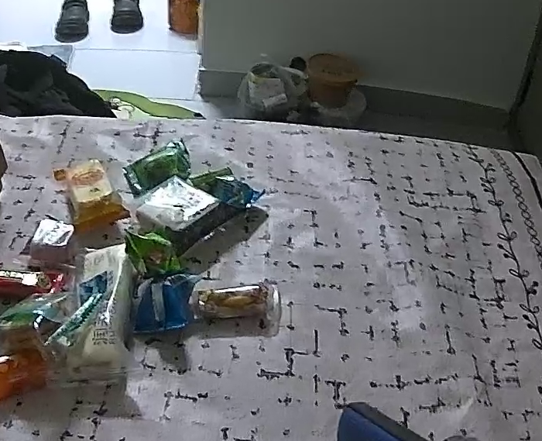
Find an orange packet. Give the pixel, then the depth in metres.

column 11, row 375, 0.34 m

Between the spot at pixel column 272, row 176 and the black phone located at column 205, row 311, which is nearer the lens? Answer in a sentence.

I don't see a black phone.

